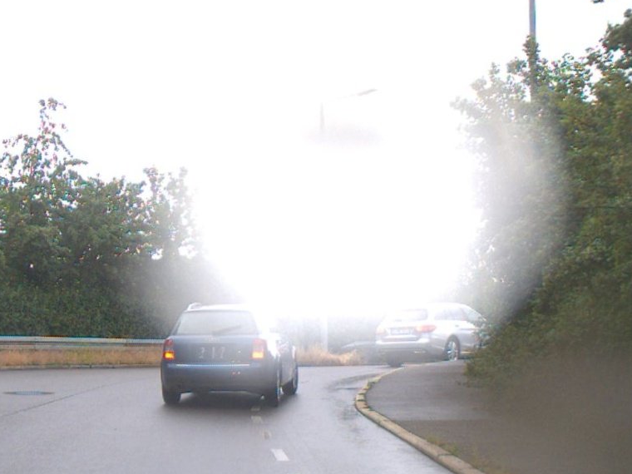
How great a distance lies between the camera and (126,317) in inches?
1577

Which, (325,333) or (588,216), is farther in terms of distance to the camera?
(325,333)

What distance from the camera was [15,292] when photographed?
36.4 metres

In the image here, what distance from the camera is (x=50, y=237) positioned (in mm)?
36959

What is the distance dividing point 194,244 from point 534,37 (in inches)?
907

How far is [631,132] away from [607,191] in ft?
5.46

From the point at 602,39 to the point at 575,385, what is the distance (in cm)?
534

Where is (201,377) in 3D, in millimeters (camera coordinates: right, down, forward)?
(-1596, 1857, 18610)

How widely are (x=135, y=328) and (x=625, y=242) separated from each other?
2592 cm

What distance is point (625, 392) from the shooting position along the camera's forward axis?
47.0ft

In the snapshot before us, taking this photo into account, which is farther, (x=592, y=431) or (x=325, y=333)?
(x=325, y=333)

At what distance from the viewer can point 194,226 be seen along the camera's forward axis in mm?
44548

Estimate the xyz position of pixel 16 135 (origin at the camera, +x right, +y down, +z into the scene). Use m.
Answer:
(-8.86, -2.85, 39.26)

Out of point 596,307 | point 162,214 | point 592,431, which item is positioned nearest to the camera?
point 592,431

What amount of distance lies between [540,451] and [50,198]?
28.7 metres

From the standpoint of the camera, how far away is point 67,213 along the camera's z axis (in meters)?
39.4

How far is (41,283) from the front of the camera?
38250 millimetres

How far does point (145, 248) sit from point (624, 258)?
25.2 metres

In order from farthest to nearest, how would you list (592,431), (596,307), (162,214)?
1. (162,214)
2. (596,307)
3. (592,431)

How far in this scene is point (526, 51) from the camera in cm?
2235

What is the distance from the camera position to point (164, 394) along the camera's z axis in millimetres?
19239

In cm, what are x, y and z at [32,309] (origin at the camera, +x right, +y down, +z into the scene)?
(-790, 194, 3701)
